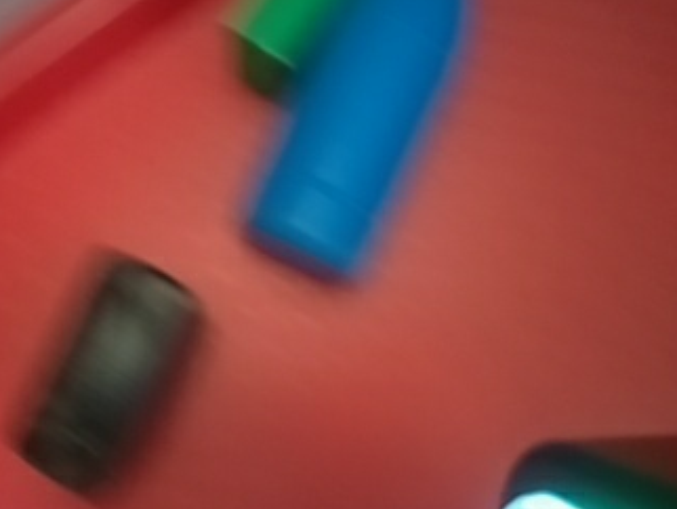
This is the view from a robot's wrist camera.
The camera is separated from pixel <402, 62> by 6.7 inches.
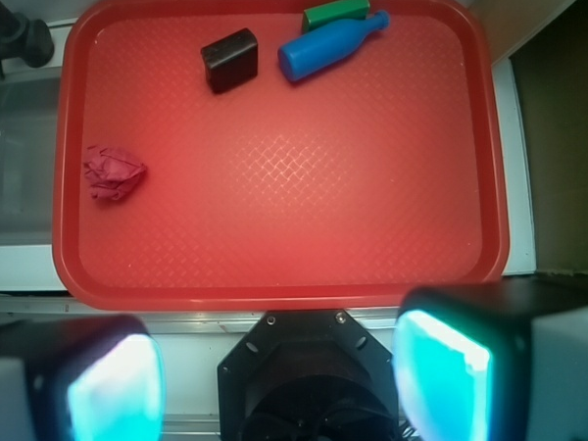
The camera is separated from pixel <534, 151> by 12.3 inches.
